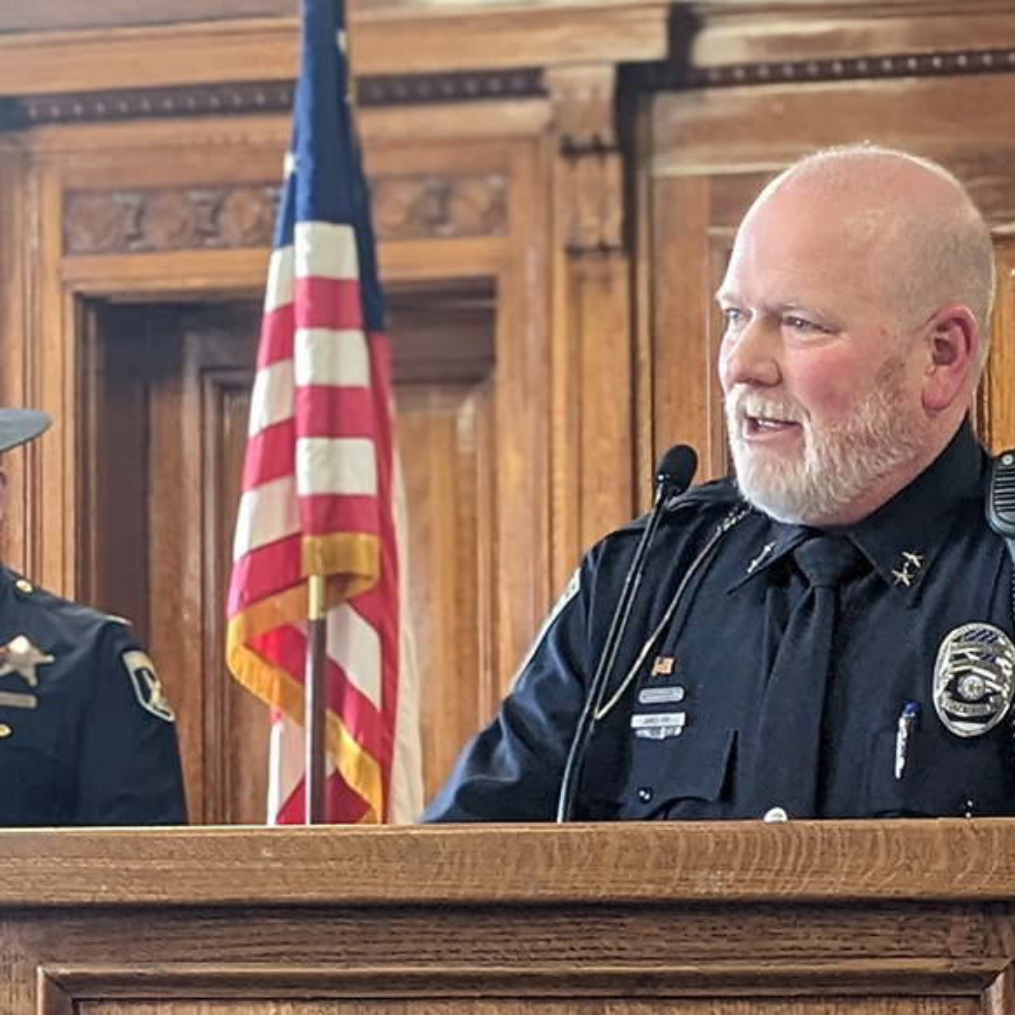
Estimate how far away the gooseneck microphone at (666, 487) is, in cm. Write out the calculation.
Opposite edges: (690, 445), (554, 819)
Real size across the line of sight: about 24.5 cm
Apparent size = sqrt((690 - 554)^2 + (819 - 445)^2) = 398 px
Focal length: about 5100 px
Distance = focal length * real size / apparent size = 5100 * 24.5 / 398 = 313.9 cm
